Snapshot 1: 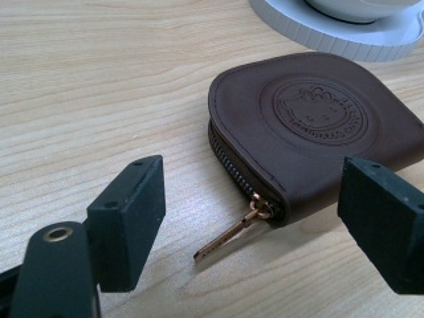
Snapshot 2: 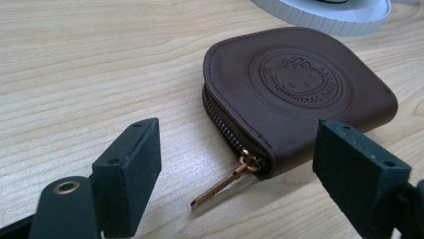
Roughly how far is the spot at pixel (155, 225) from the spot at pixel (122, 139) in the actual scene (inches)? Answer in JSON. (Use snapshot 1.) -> {"result_in": 2.8}
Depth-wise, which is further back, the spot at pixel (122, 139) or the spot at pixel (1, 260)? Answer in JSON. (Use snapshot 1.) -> {"result": "spot at pixel (122, 139)"}
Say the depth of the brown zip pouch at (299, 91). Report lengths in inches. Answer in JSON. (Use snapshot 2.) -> {"result_in": 5.5}
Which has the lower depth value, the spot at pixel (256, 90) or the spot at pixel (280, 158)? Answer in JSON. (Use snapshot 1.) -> {"result": "spot at pixel (280, 158)"}
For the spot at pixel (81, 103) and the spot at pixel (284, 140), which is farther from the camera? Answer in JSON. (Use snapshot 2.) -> {"result": "spot at pixel (81, 103)"}
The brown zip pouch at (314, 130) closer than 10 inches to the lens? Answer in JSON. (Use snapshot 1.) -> {"result": true}
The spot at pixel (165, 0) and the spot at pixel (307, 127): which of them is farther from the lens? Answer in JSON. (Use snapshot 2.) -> {"result": "spot at pixel (165, 0)"}
